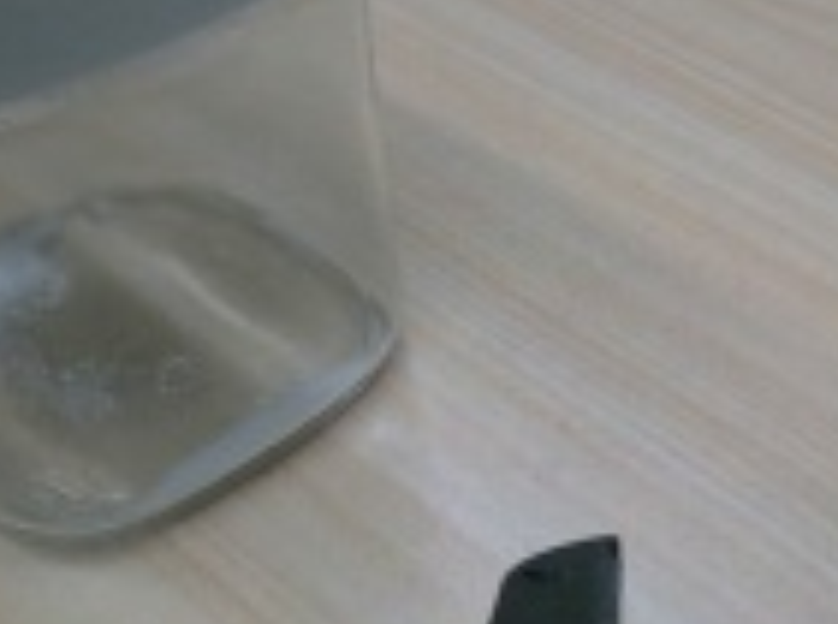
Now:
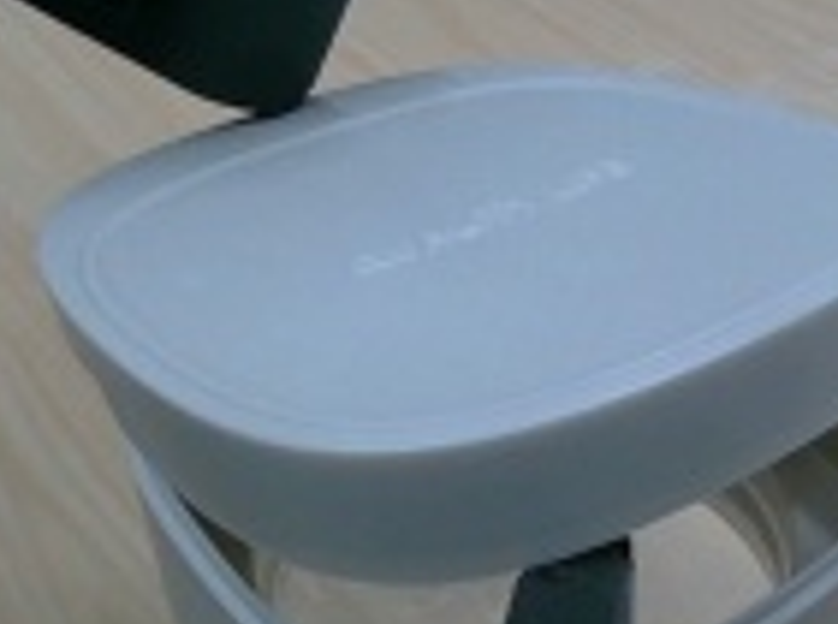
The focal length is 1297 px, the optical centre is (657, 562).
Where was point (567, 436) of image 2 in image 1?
out of view
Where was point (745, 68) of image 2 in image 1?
out of view
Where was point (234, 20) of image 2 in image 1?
moved
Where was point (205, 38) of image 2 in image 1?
moved
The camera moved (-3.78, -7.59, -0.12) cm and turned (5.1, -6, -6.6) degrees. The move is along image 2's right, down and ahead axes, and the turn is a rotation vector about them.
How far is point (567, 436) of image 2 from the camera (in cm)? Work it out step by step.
In image 1: out of view, so can't triangulate
Estimated depth ≈ 9.2 cm
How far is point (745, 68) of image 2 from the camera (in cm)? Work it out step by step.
In image 1: out of view, so can't triangulate
Estimated depth ≈ 40.5 cm
